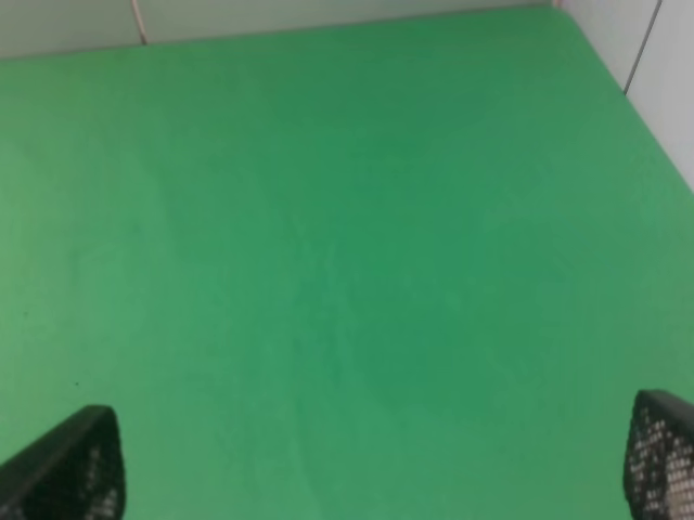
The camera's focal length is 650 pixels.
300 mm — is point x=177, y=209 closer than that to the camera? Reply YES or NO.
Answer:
NO
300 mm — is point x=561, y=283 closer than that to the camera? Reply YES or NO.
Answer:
NO
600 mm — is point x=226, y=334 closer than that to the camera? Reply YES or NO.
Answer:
YES
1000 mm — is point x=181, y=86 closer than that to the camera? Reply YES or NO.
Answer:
YES
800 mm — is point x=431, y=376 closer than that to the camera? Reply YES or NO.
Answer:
YES
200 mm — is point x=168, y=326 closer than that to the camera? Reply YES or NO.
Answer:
NO
